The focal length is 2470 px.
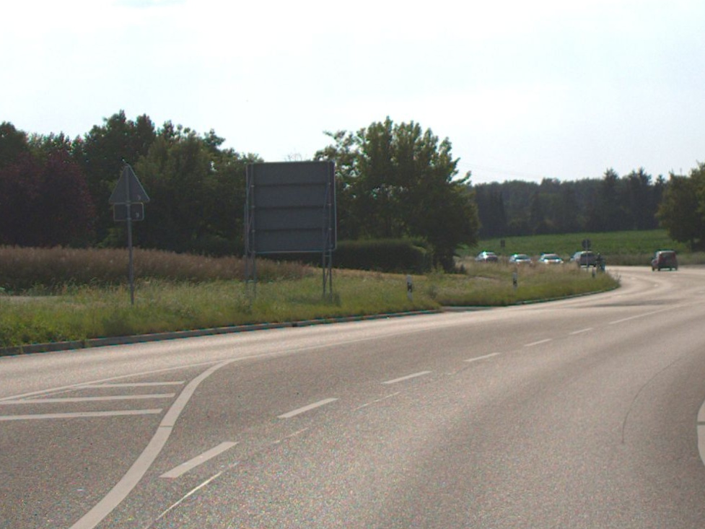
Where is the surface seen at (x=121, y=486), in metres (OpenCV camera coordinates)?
(-1.47, 1.41, 15.71)

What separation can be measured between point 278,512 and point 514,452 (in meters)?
4.70

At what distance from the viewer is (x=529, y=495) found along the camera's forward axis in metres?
15.5

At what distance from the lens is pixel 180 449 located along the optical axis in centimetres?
1879

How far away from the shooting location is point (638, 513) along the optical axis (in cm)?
1451

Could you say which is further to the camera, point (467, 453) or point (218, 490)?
point (467, 453)

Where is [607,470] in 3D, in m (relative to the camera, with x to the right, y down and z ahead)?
(1.78, 1.42, 17.27)

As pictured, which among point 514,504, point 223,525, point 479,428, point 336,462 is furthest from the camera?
point 479,428

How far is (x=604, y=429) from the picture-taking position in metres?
21.1

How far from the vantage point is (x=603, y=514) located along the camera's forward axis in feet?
47.5

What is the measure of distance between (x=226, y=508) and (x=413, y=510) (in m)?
1.11

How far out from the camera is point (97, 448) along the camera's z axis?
61.6ft

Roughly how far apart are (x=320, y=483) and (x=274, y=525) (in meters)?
2.55

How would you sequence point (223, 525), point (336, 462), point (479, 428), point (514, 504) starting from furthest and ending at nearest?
1. point (479, 428)
2. point (336, 462)
3. point (514, 504)
4. point (223, 525)

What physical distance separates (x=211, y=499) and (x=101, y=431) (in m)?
5.39

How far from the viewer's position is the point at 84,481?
52.8 feet

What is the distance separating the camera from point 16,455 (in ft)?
59.0

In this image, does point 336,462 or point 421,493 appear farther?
point 336,462

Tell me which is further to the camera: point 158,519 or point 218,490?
point 218,490

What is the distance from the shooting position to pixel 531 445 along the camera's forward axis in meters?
19.5

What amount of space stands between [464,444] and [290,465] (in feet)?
8.20

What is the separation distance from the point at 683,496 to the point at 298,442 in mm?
4909

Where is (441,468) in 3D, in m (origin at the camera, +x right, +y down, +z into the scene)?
(0.62, 1.42, 17.41)
